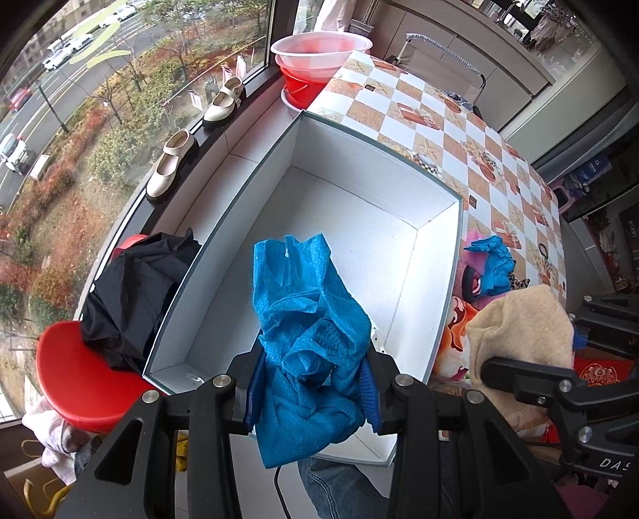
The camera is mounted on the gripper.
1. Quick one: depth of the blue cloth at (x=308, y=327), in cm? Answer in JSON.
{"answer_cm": 9}
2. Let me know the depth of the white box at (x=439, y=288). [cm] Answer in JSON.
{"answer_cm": 22}
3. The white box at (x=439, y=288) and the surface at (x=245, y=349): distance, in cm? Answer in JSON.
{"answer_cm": 21}
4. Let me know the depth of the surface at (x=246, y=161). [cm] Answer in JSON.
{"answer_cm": 92}
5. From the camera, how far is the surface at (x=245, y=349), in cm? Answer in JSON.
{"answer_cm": 24}
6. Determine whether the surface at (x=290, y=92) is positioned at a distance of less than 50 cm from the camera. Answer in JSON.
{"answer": false}
